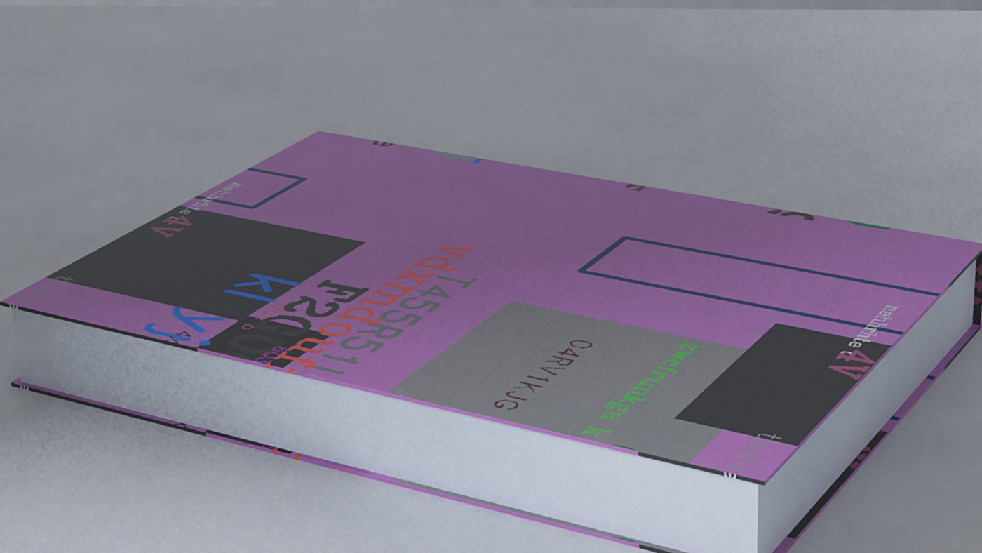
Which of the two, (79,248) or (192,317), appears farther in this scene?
(79,248)

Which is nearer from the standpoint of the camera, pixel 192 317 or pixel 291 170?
pixel 192 317

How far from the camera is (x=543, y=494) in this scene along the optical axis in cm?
46.0

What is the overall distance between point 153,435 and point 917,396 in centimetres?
17.9

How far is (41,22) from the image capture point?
0.82 meters

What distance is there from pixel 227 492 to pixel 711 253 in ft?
0.45

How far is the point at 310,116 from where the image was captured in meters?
0.71

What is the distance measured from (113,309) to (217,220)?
59 mm

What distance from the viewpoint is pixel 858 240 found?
0.54 meters

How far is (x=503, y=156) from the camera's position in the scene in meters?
0.67

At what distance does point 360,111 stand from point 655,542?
0.977ft

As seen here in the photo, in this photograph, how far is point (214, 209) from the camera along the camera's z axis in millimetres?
575

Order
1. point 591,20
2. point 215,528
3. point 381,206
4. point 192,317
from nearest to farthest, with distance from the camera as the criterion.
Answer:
1. point 215,528
2. point 192,317
3. point 381,206
4. point 591,20

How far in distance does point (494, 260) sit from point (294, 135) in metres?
0.18

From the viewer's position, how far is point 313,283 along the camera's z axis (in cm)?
52.7

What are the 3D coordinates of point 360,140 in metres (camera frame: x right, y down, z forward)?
(-0.037, -0.039, 0.621)

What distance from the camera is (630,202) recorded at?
56.9 cm

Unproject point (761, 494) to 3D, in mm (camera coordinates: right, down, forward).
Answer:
(54, 44, 433)

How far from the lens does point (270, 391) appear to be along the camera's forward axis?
0.49 meters

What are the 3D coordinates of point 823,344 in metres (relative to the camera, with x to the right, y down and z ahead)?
(0.075, 0.015, 0.485)

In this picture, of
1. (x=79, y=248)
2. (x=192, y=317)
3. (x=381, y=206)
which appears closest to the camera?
(x=192, y=317)

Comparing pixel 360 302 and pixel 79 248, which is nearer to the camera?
pixel 360 302

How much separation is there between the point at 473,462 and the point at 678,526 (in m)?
0.05
